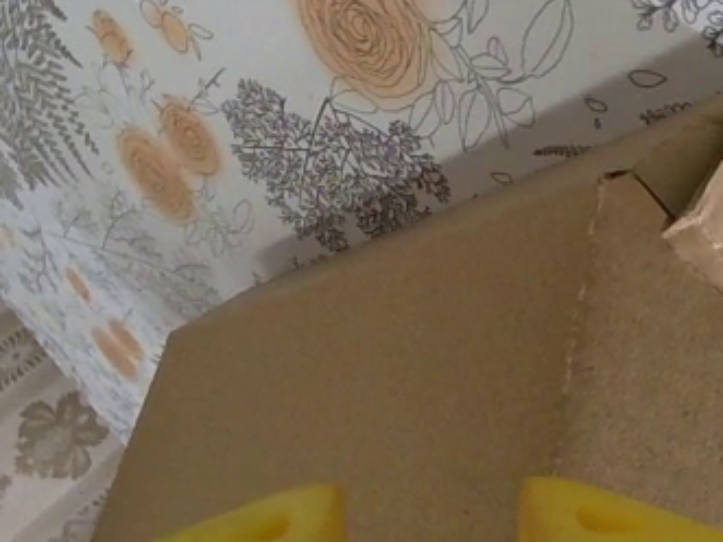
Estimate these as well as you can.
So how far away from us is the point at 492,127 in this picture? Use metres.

0.179 metres

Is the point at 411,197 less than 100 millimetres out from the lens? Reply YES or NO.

NO

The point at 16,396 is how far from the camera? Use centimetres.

68.5 centimetres

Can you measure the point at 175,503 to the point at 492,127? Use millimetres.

120 millimetres

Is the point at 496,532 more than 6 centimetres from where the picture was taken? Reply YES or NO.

YES

